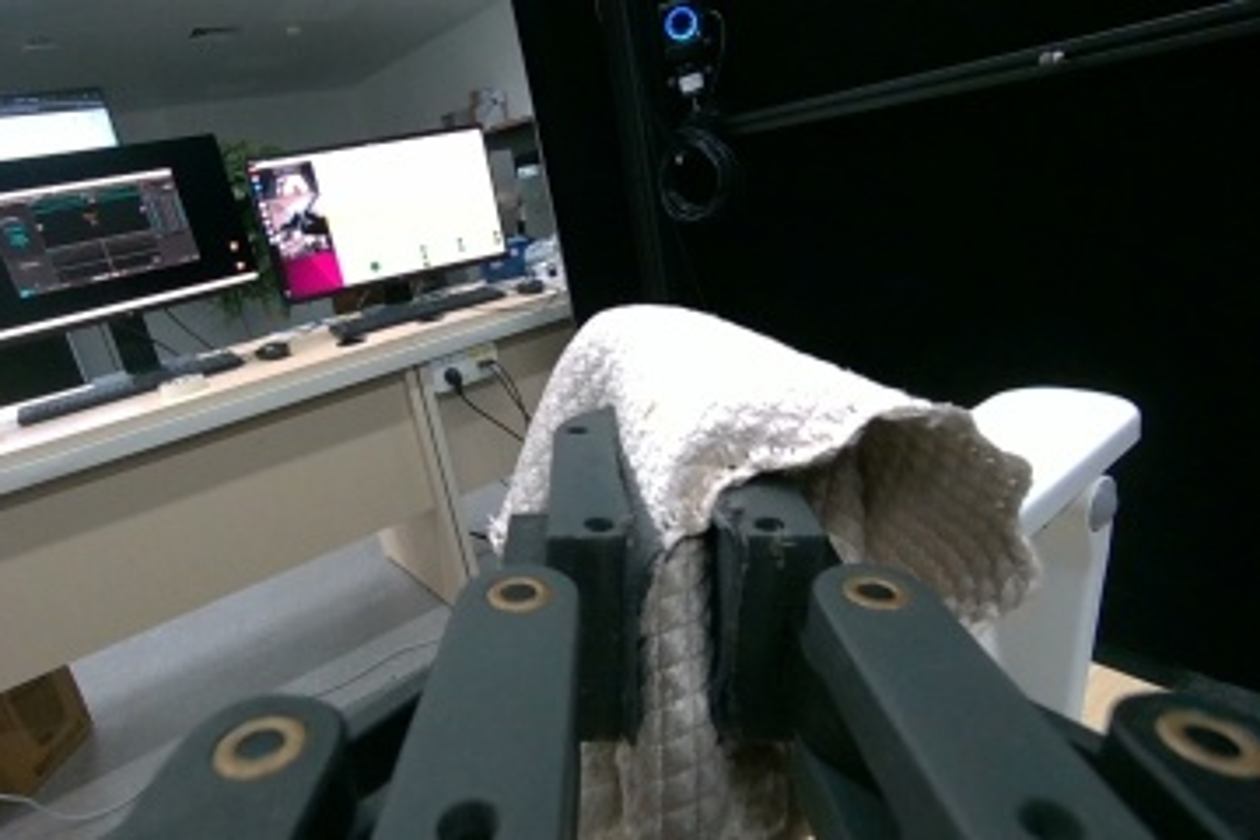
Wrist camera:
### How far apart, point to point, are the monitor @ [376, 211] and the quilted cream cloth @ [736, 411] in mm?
Looks like 2027 mm.

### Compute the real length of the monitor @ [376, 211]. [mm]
That's around 591 mm.

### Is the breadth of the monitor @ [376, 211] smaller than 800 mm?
yep

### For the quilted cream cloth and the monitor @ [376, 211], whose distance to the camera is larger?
Looks like the monitor.

